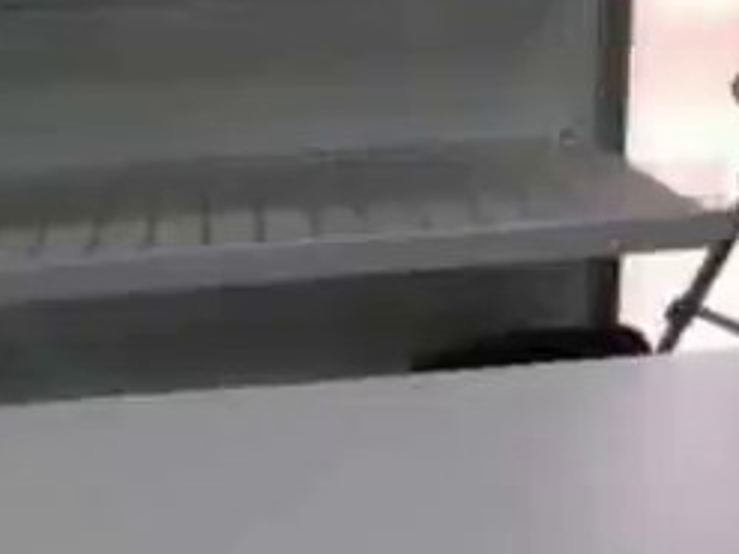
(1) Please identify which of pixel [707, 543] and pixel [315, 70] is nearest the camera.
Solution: Pixel [707, 543]
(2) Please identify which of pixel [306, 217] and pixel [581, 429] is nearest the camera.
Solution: Pixel [581, 429]
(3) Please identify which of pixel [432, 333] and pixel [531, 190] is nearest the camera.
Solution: Pixel [531, 190]
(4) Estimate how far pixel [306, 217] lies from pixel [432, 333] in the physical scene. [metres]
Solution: 0.387 m
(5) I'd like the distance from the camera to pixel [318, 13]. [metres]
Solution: 1.270 m
